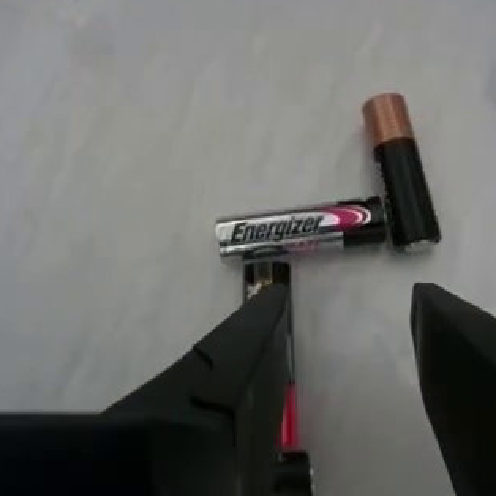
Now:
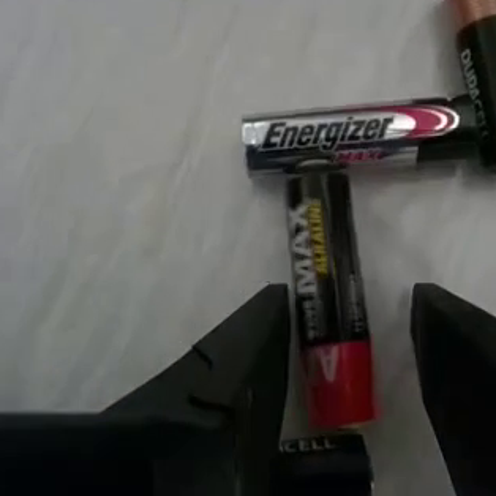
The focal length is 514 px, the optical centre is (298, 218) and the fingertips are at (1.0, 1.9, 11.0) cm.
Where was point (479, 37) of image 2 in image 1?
[386, 153]
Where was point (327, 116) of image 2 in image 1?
[277, 216]
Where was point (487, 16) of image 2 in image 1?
[392, 138]
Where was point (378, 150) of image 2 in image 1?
[314, 240]
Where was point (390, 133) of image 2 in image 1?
[322, 227]
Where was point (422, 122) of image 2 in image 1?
[344, 218]
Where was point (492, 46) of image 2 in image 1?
[396, 160]
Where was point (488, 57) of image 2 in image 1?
[394, 168]
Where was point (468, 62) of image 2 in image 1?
[379, 172]
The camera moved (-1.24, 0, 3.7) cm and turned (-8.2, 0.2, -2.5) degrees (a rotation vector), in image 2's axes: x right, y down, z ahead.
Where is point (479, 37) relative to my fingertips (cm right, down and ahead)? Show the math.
Match in image 1: (386, 153)
Lens distortion: small
Corrected for the turn = (386, 153) rotated by (8.2, -0.2, 2.5) degrees = (391, 80)
Parallax in x = 391 - 479 = -88 px
Pixels from centre = 391 - 298 = 93 px
Depth = (focal length * move right - pixels from centre * move ahead) / parallax = (514 * (-1.24) - 93 * 3.7) / (-88) = (-637.36 - 344.1) / (-88) = -981.46 / (-88) = 11.2 cm
Right of the camera = (x - centre x) * depth / focal length = (479 - 298) * 11.2 / 514 = 3.9 cm
Down from the camera = (y - centre y) * depth / focal length = (37 - 218) * 11.2 / 514 = -3.9 cm
From the fingertips = (right, down, depth) - fingertips = (3.9, -3.9, 11.2) - (1.0, 1.9, 11.0) = (2.9, -5.8, 0.2) cm
Between the fingers? no
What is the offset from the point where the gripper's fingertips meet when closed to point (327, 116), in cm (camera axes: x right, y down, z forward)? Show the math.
Match in image 1: (277, 216)
Lens distortion: small
Corrected for the turn = (277, 216) rotated by (8.2, -0.2, 2.5) degrees = (277, 141)
Parallax in x = 277 - 327 = -50 px
Pixels from centre = 277 - 298 = -21 px
Depth = (focal length * move right - pixels from centre * move ahead) / parallax = (514 * (-1.24) - (-21) * 3.7) / (-50) = (-637.36 - (-77.7)) / (-50) = -559.66 / (-50) = 11.2 cm
Right of the camera = (x - centre x) * depth / focal length = (327 - 298) * 11.2 / 514 = 0.6 cm
Down from the camera = (y - centre y) * depth / focal length = (116 - 218) * 11.2 / 514 = -2.2 cm
From the fingertips = (right, down, depth) - fingertips = (0.6, -2.2, 11.2) - (1.0, 1.9, 11.0) = (-0.4, -4.1, 0.2) cm
Between the fingers? no
